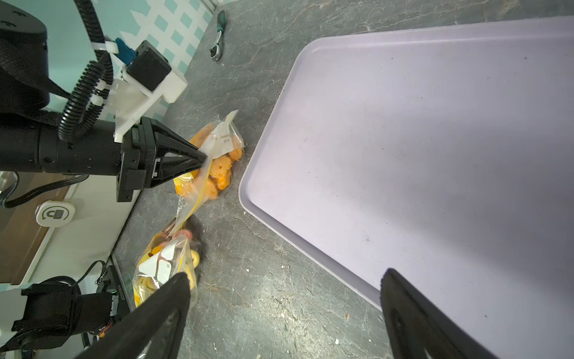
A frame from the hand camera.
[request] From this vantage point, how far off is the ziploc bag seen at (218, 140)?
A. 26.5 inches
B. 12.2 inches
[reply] B
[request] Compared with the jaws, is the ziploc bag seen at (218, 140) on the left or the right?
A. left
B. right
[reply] A
